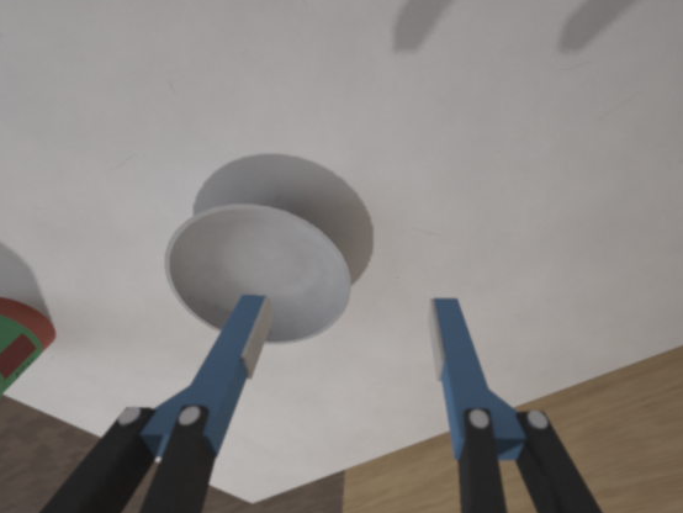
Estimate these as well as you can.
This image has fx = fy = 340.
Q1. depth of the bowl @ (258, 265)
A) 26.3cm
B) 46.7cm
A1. A

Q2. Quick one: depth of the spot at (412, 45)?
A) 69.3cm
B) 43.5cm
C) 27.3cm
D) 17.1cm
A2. D

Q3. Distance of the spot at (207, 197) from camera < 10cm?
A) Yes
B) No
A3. B

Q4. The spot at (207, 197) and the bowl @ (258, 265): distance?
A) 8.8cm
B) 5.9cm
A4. B

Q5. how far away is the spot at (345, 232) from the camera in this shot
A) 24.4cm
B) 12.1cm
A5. A

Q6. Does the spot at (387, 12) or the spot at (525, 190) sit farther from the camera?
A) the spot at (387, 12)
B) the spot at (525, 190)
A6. B

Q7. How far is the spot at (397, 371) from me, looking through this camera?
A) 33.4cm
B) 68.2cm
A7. A

